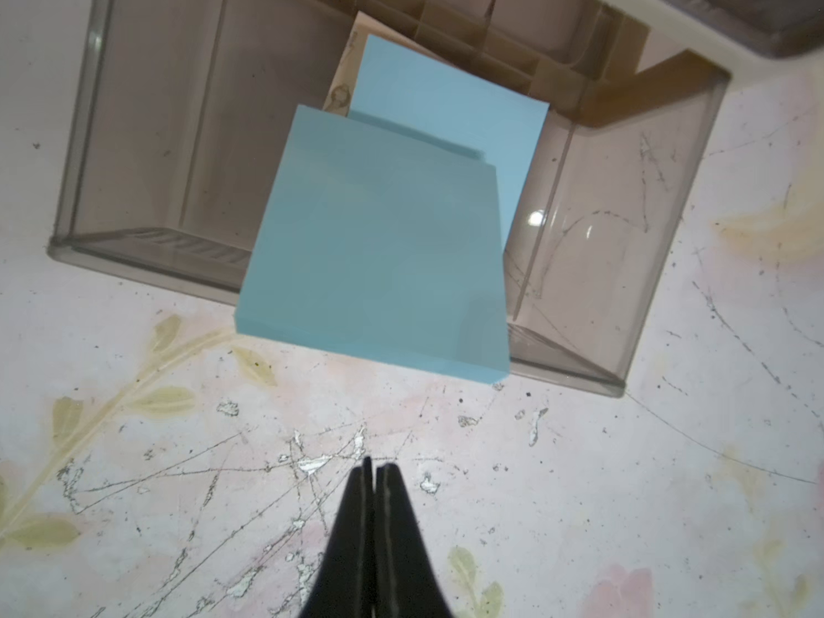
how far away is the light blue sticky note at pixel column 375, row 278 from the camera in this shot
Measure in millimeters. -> Roughly 108 millimeters.
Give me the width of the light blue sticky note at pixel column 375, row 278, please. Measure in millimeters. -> About 75 millimeters across.
